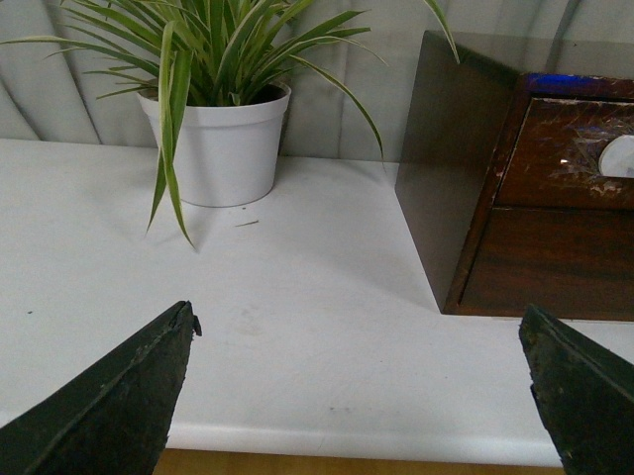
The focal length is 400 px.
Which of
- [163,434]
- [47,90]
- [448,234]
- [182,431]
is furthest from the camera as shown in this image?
[47,90]

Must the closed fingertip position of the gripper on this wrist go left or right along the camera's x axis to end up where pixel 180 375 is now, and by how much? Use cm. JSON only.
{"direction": "left", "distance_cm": 4.1}

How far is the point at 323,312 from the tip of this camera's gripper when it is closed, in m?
0.254

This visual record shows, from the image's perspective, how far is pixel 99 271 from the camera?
383mm

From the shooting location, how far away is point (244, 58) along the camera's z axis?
0.441 m

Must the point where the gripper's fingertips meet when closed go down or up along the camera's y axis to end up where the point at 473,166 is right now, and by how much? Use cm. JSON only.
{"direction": "up", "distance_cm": 8.0}

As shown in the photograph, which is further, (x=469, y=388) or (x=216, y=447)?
(x=469, y=388)

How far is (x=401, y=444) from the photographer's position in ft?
0.836

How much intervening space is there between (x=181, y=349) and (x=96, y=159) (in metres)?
0.607

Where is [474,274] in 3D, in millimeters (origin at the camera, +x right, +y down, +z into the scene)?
(130, 26, 325)

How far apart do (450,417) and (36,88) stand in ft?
2.312

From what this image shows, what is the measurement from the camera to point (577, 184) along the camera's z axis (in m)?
0.280

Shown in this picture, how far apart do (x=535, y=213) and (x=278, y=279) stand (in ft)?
0.753

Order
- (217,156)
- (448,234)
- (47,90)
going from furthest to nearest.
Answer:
(47,90) > (217,156) > (448,234)

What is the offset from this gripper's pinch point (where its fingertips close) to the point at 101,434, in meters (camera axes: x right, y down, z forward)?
(-0.044, 0.010, -0.037)

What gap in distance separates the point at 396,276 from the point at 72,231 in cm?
35.9

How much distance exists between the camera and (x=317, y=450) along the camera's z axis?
0.253m

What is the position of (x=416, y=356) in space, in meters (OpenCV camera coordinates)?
(0.080, 0.091, 0.315)

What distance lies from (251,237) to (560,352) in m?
0.388

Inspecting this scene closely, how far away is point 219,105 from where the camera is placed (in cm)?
45.8

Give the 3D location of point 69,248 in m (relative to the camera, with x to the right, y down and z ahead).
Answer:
(-0.258, 0.006, 0.410)

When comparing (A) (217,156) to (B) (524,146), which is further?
(A) (217,156)

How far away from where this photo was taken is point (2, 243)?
41.3cm

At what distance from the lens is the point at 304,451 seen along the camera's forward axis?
253mm

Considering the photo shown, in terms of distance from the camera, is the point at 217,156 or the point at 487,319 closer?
the point at 487,319

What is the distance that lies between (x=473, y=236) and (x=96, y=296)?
0.327 meters

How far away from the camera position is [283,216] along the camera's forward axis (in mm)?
493
